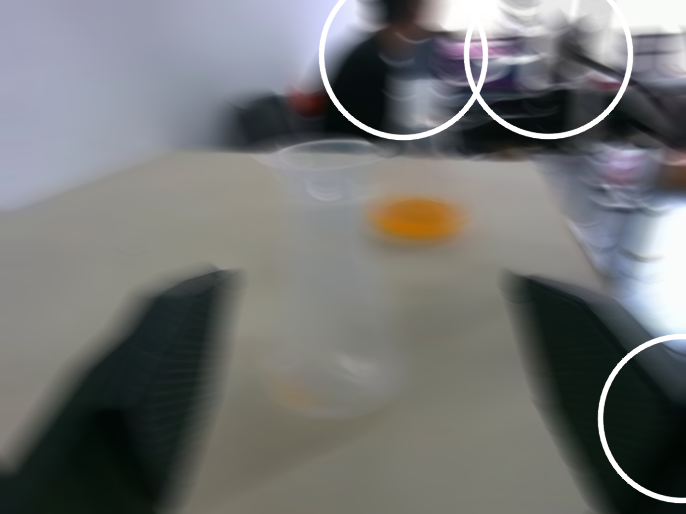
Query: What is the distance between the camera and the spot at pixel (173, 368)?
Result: 7 centimeters.
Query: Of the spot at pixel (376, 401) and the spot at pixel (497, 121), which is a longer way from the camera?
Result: The spot at pixel (497, 121).
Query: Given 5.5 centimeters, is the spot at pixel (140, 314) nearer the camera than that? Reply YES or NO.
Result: NO.
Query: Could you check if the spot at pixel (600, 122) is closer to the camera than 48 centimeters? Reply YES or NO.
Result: YES.
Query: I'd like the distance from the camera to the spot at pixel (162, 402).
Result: 6 centimeters.
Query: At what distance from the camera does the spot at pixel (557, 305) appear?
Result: 8 centimeters.
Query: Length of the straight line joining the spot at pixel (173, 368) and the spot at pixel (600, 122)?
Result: 39 centimeters.
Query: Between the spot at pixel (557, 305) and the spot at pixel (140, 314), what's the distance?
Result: 8 centimeters.
